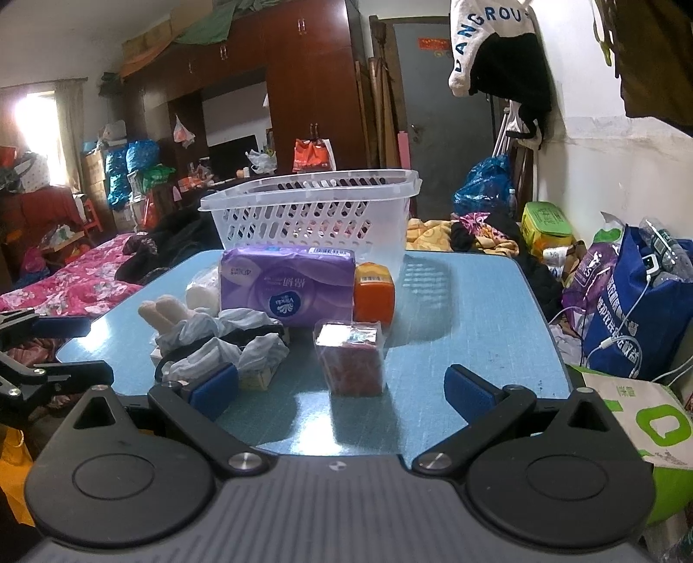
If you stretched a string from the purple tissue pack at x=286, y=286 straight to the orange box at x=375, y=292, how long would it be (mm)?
83 millimeters
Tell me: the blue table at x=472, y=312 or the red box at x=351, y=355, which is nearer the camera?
the red box
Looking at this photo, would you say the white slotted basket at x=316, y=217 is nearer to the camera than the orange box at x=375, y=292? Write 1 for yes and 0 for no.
0
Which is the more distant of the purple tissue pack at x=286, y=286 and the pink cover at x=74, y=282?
the pink cover
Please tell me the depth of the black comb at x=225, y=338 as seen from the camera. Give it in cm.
22.7 centimeters
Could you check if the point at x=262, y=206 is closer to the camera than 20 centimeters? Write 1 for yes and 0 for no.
0
